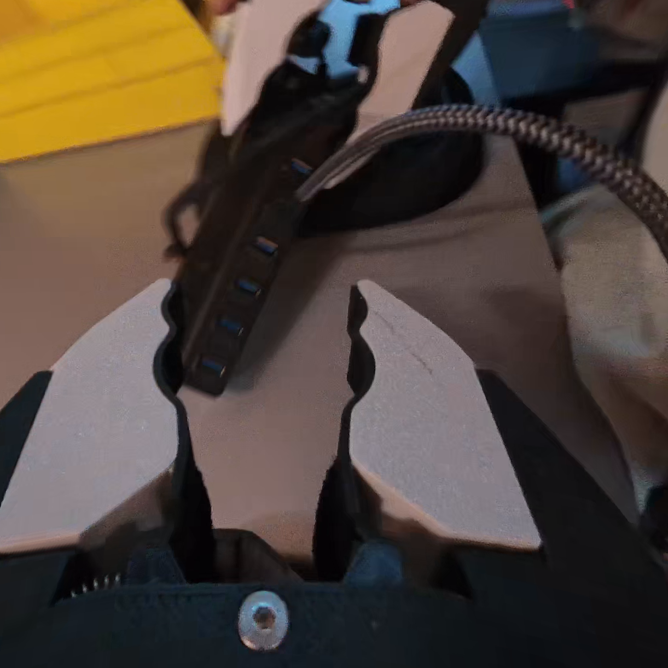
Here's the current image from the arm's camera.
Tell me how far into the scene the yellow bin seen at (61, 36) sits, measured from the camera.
about 269 millimetres
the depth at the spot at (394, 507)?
about 69 millimetres
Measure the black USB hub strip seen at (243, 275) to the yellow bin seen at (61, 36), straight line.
about 235 millimetres
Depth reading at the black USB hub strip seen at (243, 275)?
about 206 millimetres
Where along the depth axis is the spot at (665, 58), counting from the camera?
about 382 millimetres
